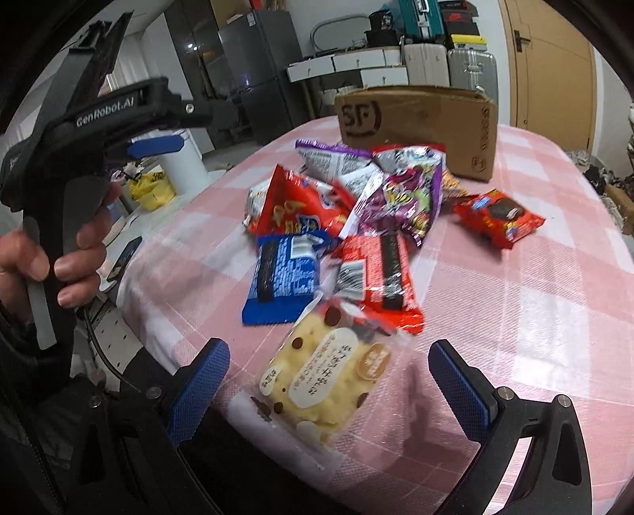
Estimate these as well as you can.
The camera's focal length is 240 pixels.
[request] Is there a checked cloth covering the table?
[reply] Yes, the table is covered with a pink and white checked cloth.
[request] Estimate the camera's range to the blue packet near (283, 273). (in inches)
[reply] 7.3
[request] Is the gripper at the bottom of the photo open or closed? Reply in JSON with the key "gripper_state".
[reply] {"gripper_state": "open"}
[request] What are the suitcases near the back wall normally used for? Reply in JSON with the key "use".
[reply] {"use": "carrying clothes and belongings when travelling"}
[request] I'm trying to tell which is farther from the camera, point (452, 173) or the red packet near (380, 269).
[reply] point (452, 173)
